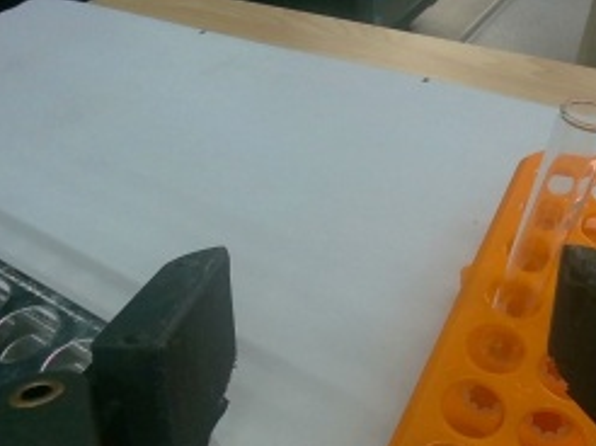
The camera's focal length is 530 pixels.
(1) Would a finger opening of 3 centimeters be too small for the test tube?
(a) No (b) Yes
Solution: a
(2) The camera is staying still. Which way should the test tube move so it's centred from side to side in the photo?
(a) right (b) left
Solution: b
